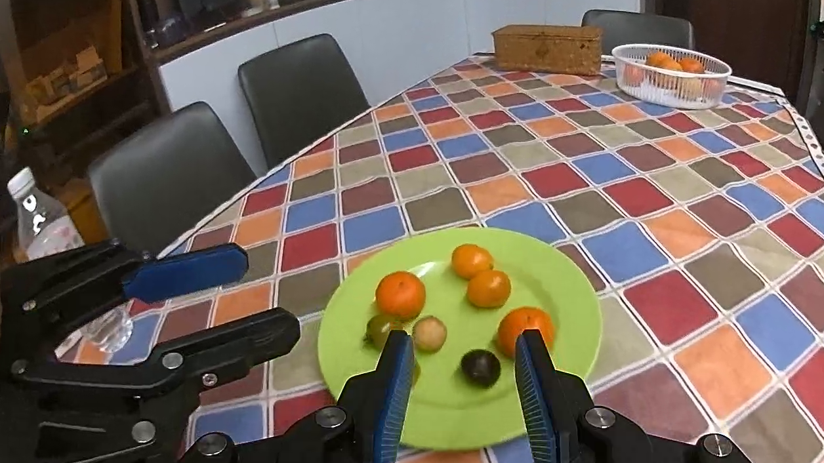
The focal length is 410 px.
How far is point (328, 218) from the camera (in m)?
0.47
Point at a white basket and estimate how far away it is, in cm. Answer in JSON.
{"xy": [672, 75], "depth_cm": 60.7}
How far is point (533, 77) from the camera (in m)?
0.85
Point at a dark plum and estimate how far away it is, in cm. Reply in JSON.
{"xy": [481, 368], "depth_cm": 25.8}
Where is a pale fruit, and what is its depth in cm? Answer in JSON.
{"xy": [429, 333], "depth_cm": 28.5}
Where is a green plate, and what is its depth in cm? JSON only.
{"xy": [563, 279], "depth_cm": 32.4}
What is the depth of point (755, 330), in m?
0.27
